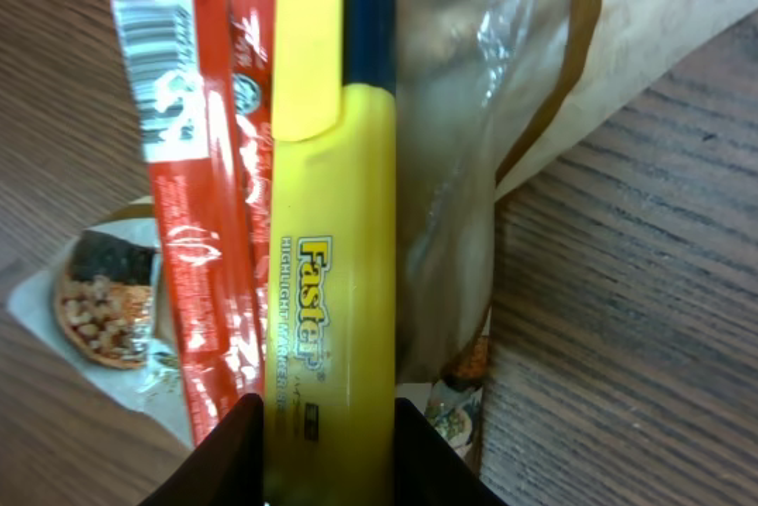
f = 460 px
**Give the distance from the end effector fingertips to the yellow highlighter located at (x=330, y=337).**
about 0.028 m

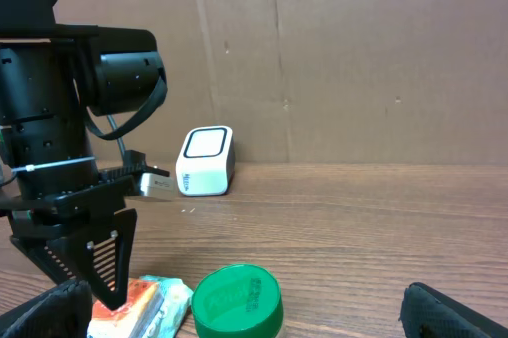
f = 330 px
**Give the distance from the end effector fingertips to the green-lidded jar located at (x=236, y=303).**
about 0.145 m

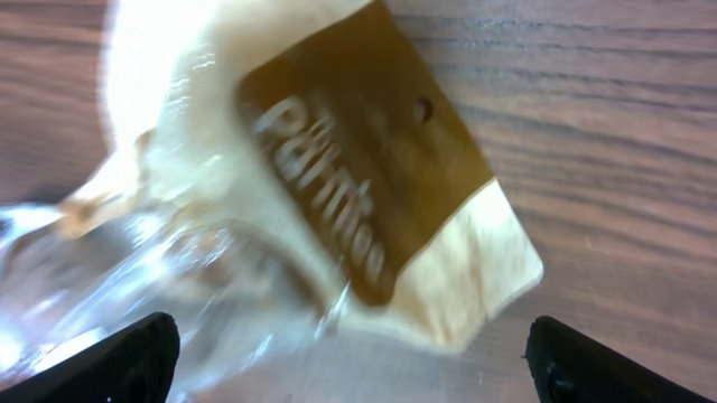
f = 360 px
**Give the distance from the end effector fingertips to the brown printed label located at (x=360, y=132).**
about 0.053 m

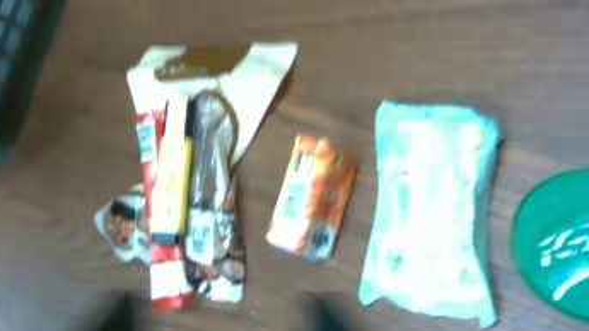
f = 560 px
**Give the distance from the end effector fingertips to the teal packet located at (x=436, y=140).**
about 0.274 m

